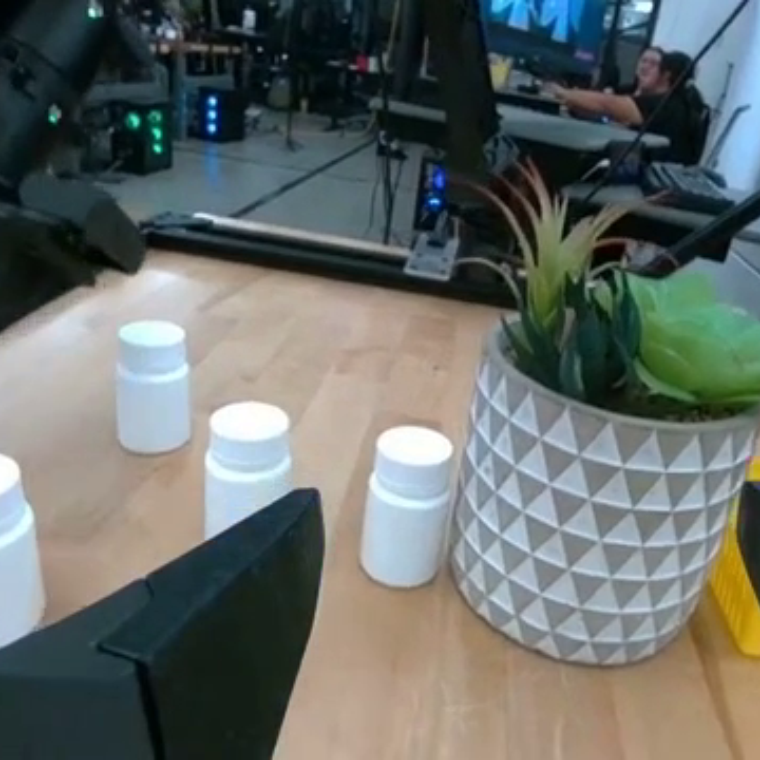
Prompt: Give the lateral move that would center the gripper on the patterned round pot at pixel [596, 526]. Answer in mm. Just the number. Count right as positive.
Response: +43

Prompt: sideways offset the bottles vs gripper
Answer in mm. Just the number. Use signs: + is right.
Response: -107

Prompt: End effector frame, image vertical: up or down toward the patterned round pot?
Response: down

